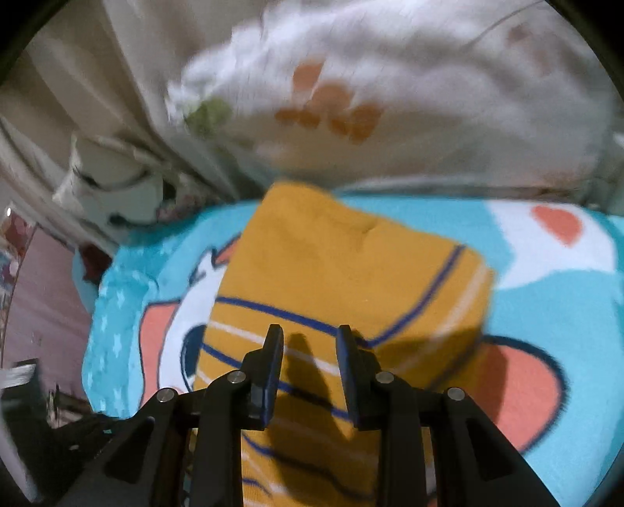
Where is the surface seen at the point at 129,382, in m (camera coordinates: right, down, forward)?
(-0.297, 0.188, 0.283)

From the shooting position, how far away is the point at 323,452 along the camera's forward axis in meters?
0.098

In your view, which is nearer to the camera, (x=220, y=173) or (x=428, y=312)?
(x=428, y=312)

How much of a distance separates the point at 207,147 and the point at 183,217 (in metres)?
0.167

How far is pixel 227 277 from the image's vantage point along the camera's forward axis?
0.201m

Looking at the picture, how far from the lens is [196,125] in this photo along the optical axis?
0.199 meters

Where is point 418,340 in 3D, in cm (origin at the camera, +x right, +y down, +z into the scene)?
(6.1, 4.0, 11.9)

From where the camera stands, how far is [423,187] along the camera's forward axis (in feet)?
0.636

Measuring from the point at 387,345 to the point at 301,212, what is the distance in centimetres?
13.6

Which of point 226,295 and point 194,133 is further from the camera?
point 194,133

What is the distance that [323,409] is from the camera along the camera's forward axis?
0.111 meters

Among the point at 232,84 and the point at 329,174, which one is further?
the point at 329,174

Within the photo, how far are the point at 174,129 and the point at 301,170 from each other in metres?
0.204

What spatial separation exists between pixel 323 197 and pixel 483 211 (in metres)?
0.150

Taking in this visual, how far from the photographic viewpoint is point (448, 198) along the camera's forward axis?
0.630ft

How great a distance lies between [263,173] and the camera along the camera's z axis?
26.8 centimetres

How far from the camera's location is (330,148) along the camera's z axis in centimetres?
18.7

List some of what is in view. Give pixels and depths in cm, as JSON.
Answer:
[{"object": "garment", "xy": [332, 281], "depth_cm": 15.9}]
